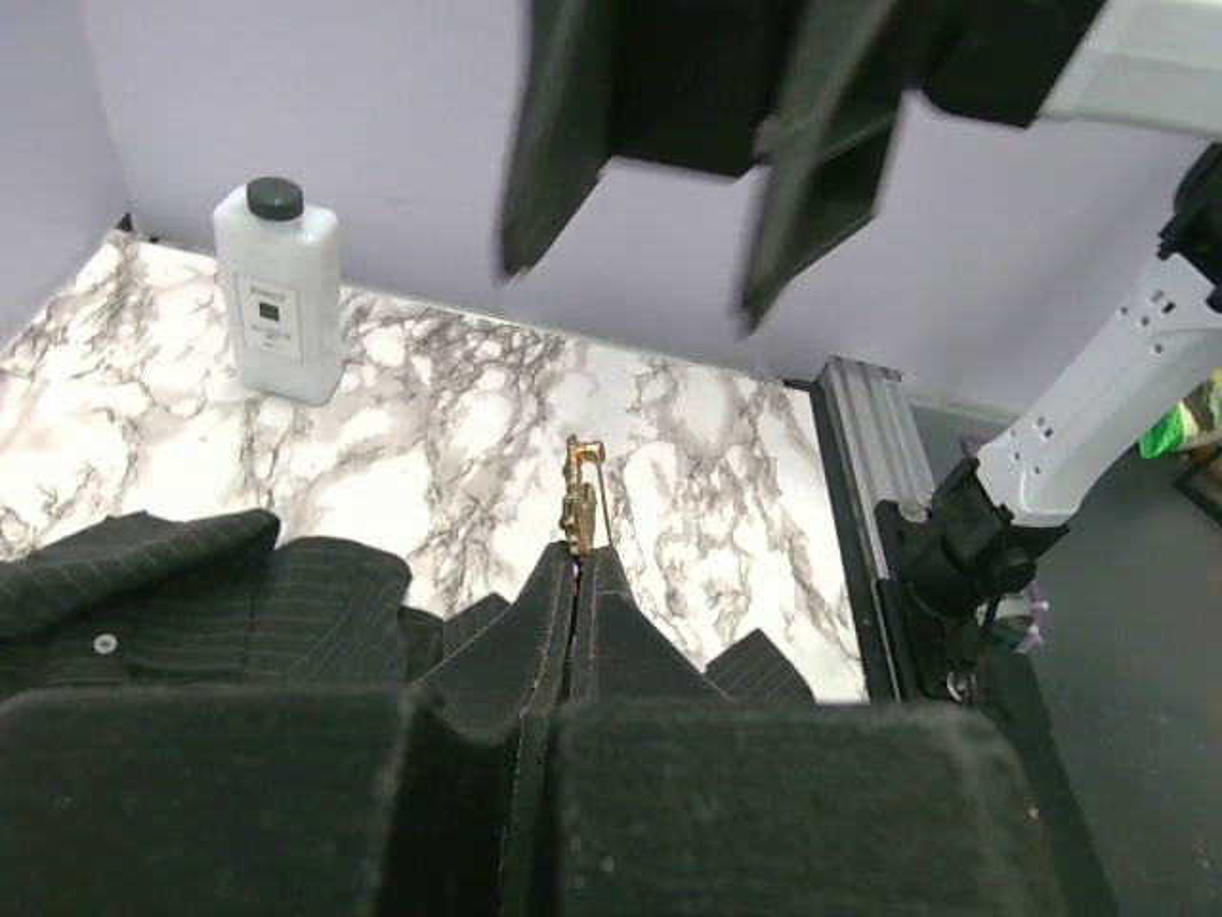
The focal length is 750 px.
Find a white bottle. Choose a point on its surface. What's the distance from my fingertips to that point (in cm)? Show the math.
Where the fingertips would meet: pixel (583, 562), depth ~ 14.9 cm
White bottle: pixel (277, 243), depth ~ 50.8 cm
Forward = object depth - fingertip depth = 50.8 - 14.9 = 35.9 cm
Right of the fingertips ~ -22.5 cm
Down from the fingertips ~ -17.2 cm
Distance = sqrt(forward**2 + right**2 + down**2) = sqrt(35.9**2 + (-22.5)**2 + (-17.2)**2) = 45.7 cm
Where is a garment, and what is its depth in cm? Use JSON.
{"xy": [287, 612], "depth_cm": 48.6}
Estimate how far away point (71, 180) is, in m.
0.636
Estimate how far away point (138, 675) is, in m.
0.442
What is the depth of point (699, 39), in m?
0.186
